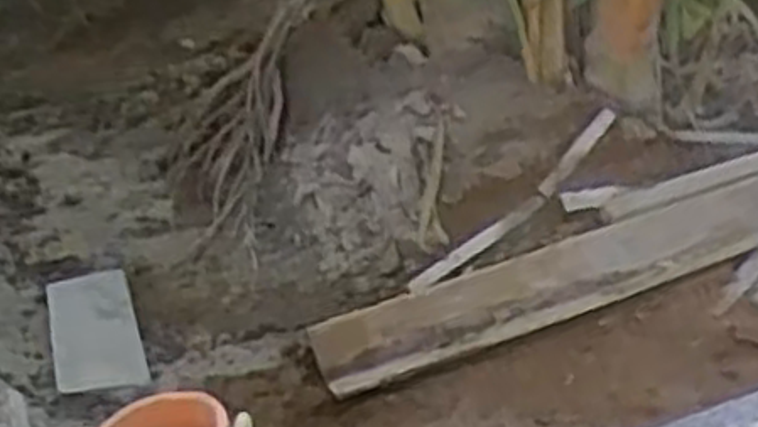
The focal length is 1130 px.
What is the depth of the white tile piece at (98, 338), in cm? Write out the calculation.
Endpoints: (93, 272), (108, 390)
True size ≈ 10.4 cm
Size in the image = sqrt((108 - 93)^2 + (390 - 272)^2) = 119 px
Distance = focal length * true size / size in the image = 1130 * 10.4 / 119 = 98.8 cm
